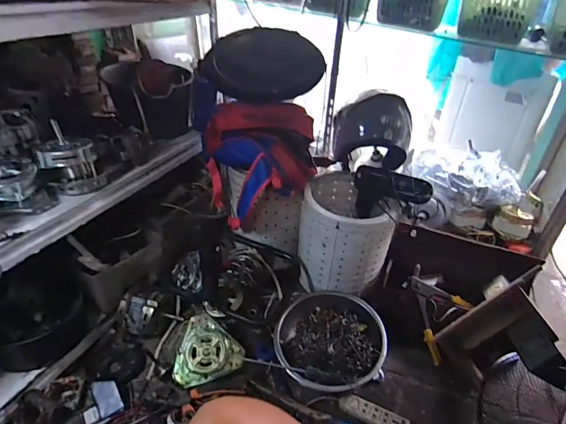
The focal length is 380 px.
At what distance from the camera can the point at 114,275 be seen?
1.053 metres

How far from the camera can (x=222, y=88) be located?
1036 mm

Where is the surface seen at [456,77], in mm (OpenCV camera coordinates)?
(725, -564, 1496)

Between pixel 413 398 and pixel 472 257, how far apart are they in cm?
46.3

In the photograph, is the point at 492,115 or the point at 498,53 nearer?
the point at 498,53

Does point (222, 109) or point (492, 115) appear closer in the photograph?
point (222, 109)

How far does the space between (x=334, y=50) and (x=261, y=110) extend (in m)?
0.297

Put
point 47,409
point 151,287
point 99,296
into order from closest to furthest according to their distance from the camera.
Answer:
point 47,409 → point 99,296 → point 151,287

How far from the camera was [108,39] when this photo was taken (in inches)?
51.39

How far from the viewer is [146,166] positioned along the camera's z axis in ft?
3.463

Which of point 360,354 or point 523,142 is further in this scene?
point 523,142

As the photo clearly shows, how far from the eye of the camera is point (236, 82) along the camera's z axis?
1.016 metres

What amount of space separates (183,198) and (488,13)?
100.3cm

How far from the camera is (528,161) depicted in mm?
1433

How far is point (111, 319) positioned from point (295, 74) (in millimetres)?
836

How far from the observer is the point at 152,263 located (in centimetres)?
113.8

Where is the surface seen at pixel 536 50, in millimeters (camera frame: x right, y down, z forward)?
(746, -478, 1021)

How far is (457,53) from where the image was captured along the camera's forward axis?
1.390m

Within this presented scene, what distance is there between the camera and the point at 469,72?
1.460 meters

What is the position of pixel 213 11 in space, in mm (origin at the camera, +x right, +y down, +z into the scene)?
(-190, -568, 1124)

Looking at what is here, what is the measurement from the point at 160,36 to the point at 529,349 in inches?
60.30

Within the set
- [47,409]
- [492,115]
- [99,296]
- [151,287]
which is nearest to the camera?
[47,409]

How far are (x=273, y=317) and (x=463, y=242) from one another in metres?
0.630
